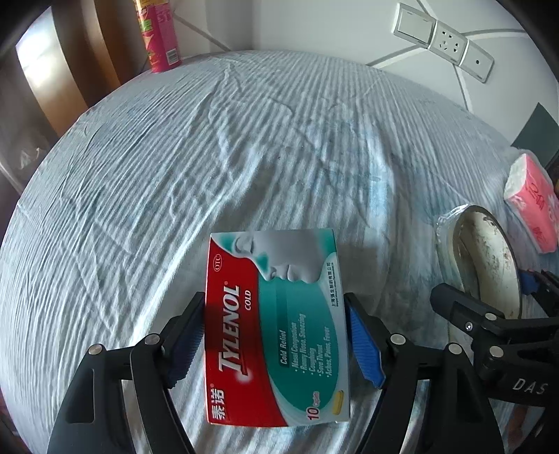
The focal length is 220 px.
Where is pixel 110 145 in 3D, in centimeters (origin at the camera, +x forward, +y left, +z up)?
(18.0, 19.3, 10.8)

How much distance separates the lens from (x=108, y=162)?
0.17 m

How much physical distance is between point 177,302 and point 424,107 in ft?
1.27

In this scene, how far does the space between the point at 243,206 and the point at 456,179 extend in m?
0.21

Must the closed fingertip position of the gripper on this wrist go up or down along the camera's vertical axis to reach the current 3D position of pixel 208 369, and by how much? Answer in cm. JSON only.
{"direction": "down", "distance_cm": 2.0}

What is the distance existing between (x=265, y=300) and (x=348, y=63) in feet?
1.38

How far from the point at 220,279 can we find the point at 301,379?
5.7cm

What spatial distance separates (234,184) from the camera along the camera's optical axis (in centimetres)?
14.7

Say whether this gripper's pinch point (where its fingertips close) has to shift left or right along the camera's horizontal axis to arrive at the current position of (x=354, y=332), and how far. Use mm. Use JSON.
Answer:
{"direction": "right", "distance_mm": 35}

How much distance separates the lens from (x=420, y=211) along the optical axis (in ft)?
0.46

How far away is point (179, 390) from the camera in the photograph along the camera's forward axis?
89 millimetres

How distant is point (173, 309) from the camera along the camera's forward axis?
0.359 ft

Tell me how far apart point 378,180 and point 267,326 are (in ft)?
0.44

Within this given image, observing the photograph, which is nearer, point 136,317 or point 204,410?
point 204,410

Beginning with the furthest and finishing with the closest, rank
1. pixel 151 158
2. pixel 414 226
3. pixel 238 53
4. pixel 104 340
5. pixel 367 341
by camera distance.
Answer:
pixel 238 53 → pixel 151 158 → pixel 414 226 → pixel 104 340 → pixel 367 341

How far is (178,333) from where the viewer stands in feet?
0.24

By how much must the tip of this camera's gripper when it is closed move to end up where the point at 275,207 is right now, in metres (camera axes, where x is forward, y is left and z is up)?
(0.008, 0.001, 0.054)

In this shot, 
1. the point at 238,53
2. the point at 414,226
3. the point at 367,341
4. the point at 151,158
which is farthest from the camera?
the point at 238,53

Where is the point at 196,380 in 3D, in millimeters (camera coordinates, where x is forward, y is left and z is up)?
(93, 43, -77)

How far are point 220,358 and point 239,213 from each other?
88 mm

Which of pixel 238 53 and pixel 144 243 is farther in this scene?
pixel 238 53

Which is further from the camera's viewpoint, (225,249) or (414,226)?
(414,226)

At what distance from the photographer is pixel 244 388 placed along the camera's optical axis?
0.07 meters

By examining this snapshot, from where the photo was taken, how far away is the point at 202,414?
8.4cm

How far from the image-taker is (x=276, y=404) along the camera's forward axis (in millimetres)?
68

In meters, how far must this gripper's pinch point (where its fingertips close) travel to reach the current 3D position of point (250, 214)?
0.05

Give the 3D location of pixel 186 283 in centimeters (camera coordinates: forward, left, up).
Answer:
(11.7, 5.3, -2.7)
